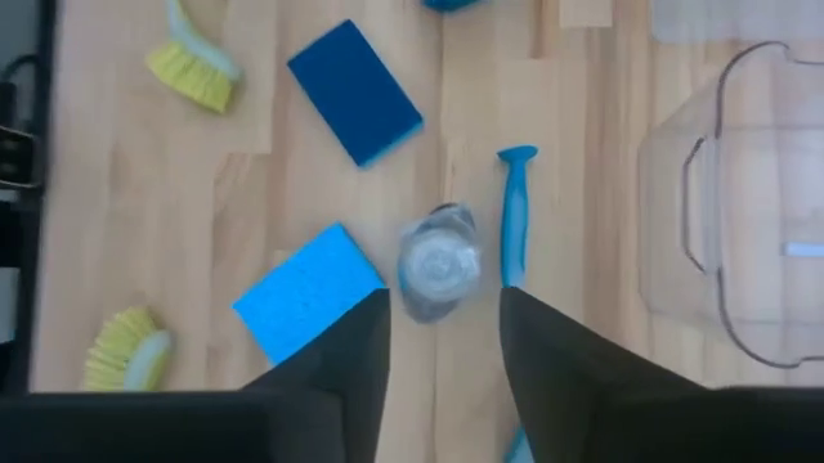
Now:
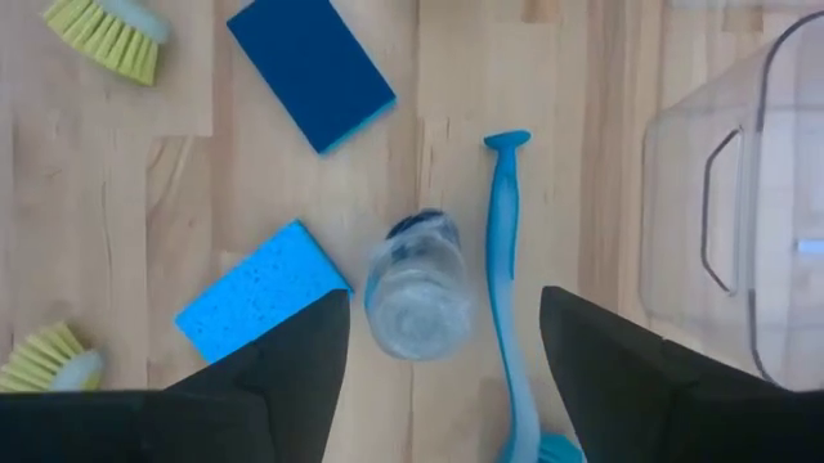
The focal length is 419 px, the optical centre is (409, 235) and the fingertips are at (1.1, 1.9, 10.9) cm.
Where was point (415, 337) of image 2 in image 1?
[436, 277]
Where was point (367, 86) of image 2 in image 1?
[398, 112]
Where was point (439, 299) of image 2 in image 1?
[457, 247]
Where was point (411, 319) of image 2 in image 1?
[433, 262]
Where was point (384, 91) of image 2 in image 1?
[413, 116]
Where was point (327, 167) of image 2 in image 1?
[365, 179]
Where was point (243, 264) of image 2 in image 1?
[292, 259]
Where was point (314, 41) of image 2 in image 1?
[357, 76]
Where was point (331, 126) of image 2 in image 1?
[369, 144]
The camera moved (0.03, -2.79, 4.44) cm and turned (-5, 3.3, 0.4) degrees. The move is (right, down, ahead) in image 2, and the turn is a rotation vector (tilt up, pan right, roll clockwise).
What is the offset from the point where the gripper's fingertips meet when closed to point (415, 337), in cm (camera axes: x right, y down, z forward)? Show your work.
In image 1: (436, 277)
Lens distortion: small
Corrected for the turn = (436, 277) rotated by (5, -3.3, -0.4) degrees = (412, 240)
Parallax in y = 240 - 337 = -97 px
Pixels from centre = 240 - 235 = 5 px
Depth = (focal length * move down - pixels from centre * move ahead) / parallax = (419 * (-2.79) - 5 * 4.44) / (-97) = (-1169.01 - 22.2) / (-97) = -1191.21 / (-97) = 12.3 cm
Right of the camera = (x - centre x) * depth / focal length = (415 - 409) * 12.3 / 419 = 0.2 cm
Down from the camera = (y - centre y) * depth / focal length = (337 - 235) * 12.3 / 419 = 3.0 cm
Offset = (right, down, depth) - fingertips = (0.2, 3.0, 12.3) - (1.1, 1.9, 10.9) = (-0.9, 1.1, 1.4) cm
Is that point where the fingertips would close? maybe
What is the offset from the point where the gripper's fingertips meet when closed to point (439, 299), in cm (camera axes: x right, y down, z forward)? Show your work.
In image 1: (457, 247)
Lens distortion: small
Corrected for the turn = (457, 247) rotated by (5, -3.3, -0.4) degrees = (433, 210)
Parallax in y = 210 - 299 = -89 px
Pixels from centre = 210 - 235 = -25 px
Depth = (focal length * move down - pixels from centre * move ahead) / parallax = (419 * (-2.79) - (-25) * 4.44) / (-89) = (-1169.01 - (-111)) / (-89) = -1058.01 / (-89) = 11.9 cm
Right of the camera = (x - centre x) * depth / focal length = (439 - 409) * 11.9 / 419 = 0.9 cm
Down from the camera = (y - centre y) * depth / focal length = (299 - 235) * 11.9 / 419 = 1.8 cm
Offset = (right, down, depth) - fingertips = (0.9, 1.8, 11.9) - (1.1, 1.9, 10.9) = (-0.2, -0.1, 1.0) cm
Is that point where the fingertips would close? maybe
